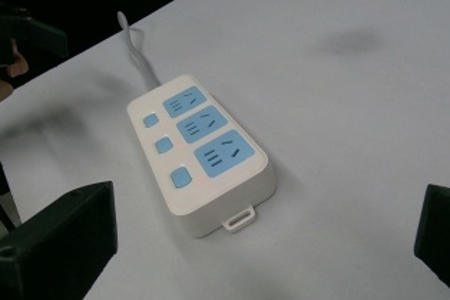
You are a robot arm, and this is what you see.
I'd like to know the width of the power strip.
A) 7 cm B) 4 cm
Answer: A) 7 cm
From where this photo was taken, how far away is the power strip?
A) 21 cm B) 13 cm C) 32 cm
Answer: A) 21 cm
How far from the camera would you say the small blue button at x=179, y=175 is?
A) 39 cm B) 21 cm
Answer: B) 21 cm
